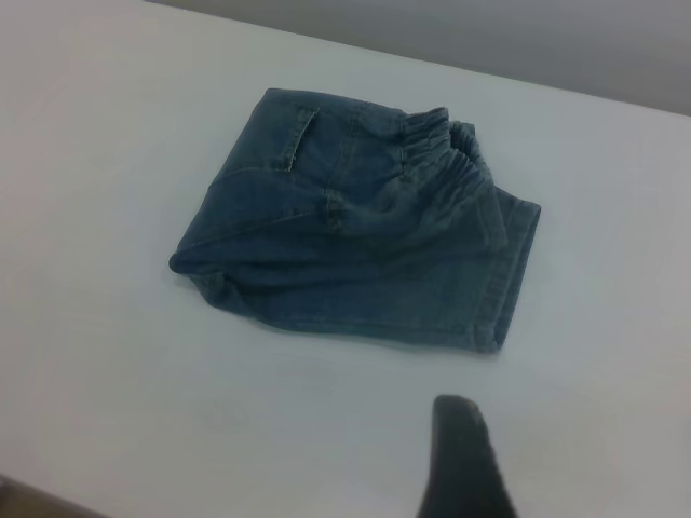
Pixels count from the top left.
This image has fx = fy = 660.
Tell me the distance from the viewpoint to the pants at pixel [356, 248]. Roughly is fine. Roughly 53 cm.
Estimate depth: pixel [560, 490]. Roughly is fine. Roughly 45 cm.
Seen from the camera, which is farther off, pixel [347, 183] or pixel [201, 469]? Pixel [347, 183].
Tell me the distance from the viewpoint to pixel [364, 433]. Roughly is fine. Roughly 47 cm.
Could you figure out which of pixel [120, 206] and pixel [613, 453] is farther away? Pixel [120, 206].
i need the depth for pixel [479, 481]
Roughly is fine. Roughly 10 cm.
